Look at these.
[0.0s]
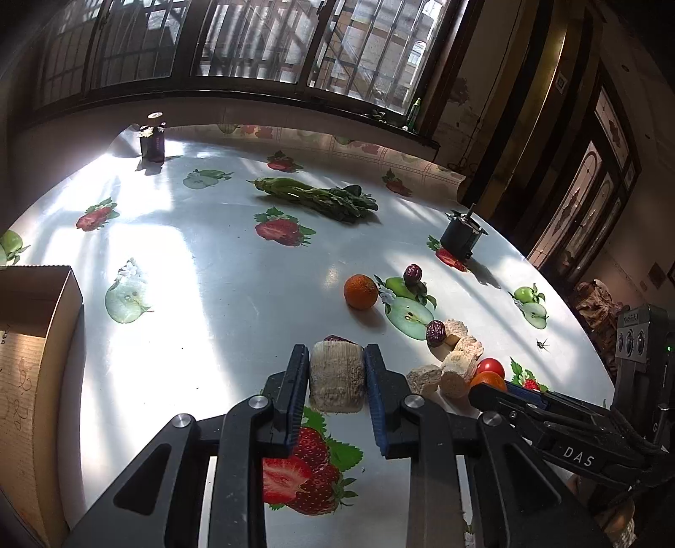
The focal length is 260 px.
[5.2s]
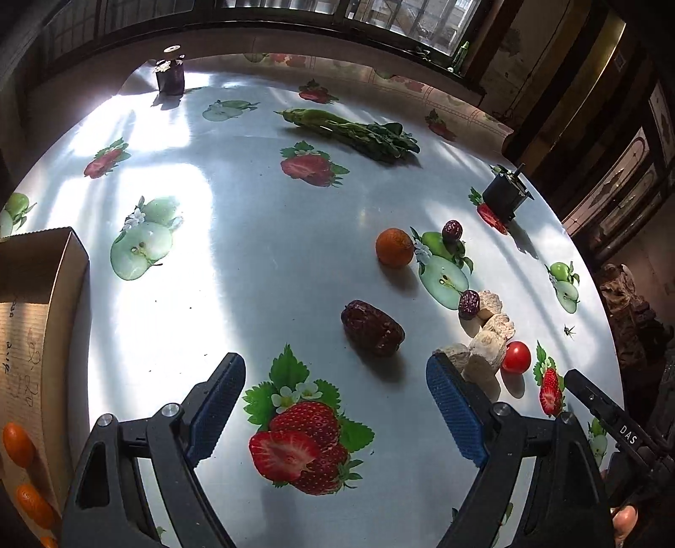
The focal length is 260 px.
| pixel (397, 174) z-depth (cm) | 29.8 |
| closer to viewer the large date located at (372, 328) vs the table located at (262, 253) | large date |
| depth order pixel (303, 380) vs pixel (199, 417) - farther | pixel (303, 380) |
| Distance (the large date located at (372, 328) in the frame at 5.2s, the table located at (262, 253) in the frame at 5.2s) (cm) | 9.7 |
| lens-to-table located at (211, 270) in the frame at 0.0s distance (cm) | 22.3 |
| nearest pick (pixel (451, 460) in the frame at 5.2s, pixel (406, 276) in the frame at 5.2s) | pixel (451, 460) in the frame at 5.2s |
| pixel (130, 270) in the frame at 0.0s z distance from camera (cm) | 18.9 |
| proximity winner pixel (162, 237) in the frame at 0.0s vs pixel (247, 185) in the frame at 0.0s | pixel (162, 237) in the frame at 0.0s |
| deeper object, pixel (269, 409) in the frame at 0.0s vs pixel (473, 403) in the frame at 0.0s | pixel (473, 403) in the frame at 0.0s |
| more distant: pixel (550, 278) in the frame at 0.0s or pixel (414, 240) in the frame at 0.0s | pixel (550, 278) in the frame at 0.0s |
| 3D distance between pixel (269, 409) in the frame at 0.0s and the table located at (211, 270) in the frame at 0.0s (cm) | 18.3 |
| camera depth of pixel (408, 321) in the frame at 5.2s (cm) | 19.1 |
